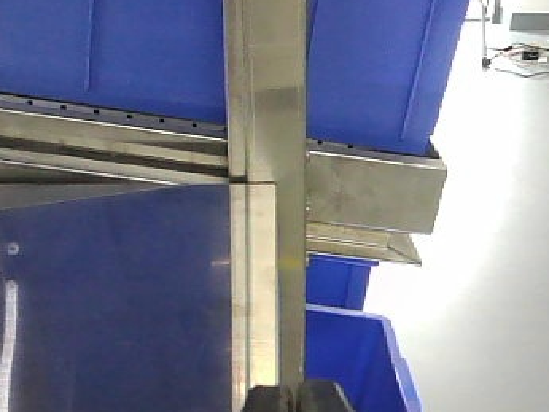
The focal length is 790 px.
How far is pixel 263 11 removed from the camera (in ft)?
1.979

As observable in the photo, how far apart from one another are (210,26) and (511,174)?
7.737ft

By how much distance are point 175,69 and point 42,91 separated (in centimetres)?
12.4

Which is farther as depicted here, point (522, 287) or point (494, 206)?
point (494, 206)

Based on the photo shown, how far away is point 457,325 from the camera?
1.925 m

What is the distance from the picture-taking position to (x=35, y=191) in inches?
25.12

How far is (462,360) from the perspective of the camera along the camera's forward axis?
5.856ft

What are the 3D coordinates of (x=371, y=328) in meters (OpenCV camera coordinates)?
(0.153, 0.193, 1.223)

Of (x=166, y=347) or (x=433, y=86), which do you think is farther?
(x=433, y=86)

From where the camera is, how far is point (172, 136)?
67.3cm

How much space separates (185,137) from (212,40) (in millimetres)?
97

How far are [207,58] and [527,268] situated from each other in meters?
1.712

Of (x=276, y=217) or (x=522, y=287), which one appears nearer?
(x=276, y=217)

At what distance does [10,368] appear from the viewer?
399 mm

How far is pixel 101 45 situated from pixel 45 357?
0.376m

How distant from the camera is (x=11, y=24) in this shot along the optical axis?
0.706 m

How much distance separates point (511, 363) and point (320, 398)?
5.819 ft

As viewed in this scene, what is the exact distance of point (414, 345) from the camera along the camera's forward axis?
6.048 feet

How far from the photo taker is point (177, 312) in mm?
455

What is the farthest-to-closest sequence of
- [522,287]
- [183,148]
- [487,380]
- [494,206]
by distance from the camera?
1. [494,206]
2. [522,287]
3. [487,380]
4. [183,148]

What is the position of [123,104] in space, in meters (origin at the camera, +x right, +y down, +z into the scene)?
(-0.138, -0.093, 0.731)

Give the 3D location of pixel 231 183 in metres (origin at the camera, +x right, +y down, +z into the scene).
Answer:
(-0.035, -0.018, 0.655)

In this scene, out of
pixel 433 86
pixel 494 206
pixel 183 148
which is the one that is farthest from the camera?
pixel 494 206
